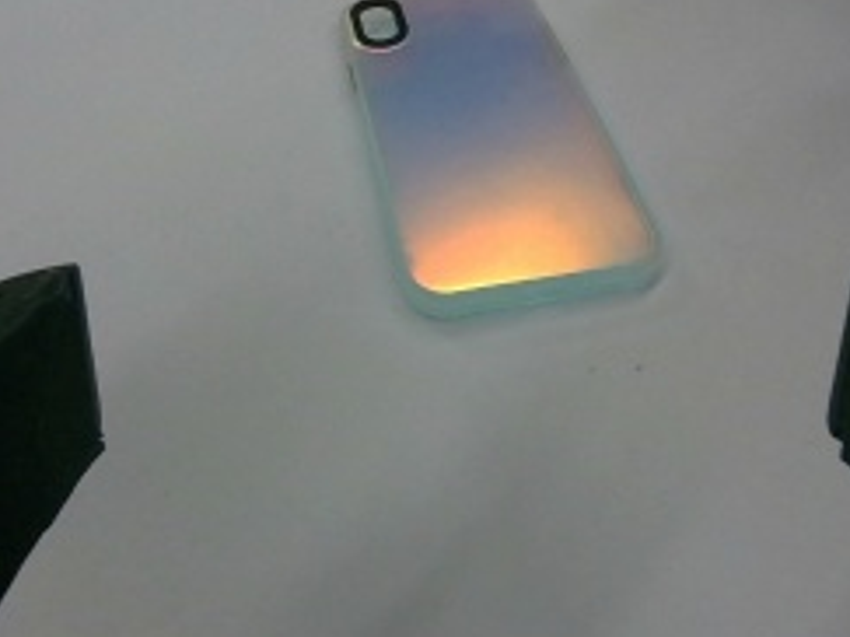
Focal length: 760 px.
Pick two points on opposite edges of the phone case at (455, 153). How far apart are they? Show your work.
Actual span ≈ 7.8 cm
Endpoints: (377, 172), (598, 121)
Span in the image = sqrt((598 - 377)^2 + (172 - 121)^2) = 227 px
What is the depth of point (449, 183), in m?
0.240
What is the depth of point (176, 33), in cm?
30.1
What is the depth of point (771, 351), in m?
0.200
